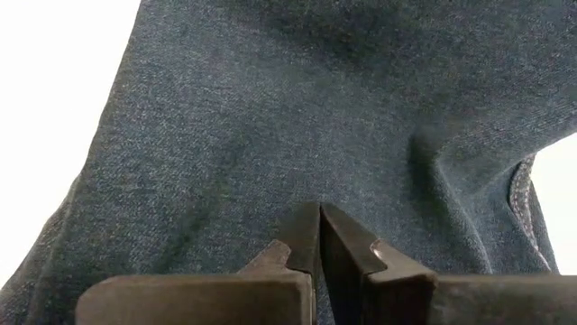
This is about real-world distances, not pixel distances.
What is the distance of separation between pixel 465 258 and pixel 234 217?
0.103 meters

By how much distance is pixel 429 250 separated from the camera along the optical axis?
0.127 m

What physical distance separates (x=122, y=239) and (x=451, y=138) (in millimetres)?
138

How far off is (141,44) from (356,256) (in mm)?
106

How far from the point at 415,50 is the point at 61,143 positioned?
0.155 metres

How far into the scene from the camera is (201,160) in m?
0.104

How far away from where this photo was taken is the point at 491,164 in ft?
0.457

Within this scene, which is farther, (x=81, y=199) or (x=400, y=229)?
(x=400, y=229)

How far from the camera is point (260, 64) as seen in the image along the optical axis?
0.398 feet

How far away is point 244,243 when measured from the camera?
0.340ft

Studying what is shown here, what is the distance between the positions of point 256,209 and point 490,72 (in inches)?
4.71

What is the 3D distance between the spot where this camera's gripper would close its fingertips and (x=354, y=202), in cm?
2.0

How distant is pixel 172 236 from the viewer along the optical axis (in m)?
0.097

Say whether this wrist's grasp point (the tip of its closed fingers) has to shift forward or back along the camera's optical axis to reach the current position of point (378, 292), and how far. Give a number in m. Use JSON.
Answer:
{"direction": "back", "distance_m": 0.058}

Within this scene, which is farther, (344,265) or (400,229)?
(400,229)

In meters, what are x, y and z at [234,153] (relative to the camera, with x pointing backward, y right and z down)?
(-0.109, -0.021, -0.005)

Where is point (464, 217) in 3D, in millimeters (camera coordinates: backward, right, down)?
(-132, 79, 24)

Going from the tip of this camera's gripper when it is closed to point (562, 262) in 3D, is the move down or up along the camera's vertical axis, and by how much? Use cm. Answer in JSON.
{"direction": "down", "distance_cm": 3.6}

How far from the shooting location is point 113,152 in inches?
3.78

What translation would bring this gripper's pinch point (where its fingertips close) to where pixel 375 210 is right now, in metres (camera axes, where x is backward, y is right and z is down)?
(-0.014, 0.026, 0.000)

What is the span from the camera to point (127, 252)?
0.296 ft

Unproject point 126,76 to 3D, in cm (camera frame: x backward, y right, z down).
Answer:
(-10.4, -5.9, -3.2)

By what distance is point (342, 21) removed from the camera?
12.2 cm

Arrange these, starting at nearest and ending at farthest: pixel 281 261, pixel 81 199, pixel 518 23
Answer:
1. pixel 281 261
2. pixel 81 199
3. pixel 518 23

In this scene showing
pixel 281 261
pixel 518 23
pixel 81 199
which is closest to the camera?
pixel 281 261

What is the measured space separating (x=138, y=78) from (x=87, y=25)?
69 millimetres
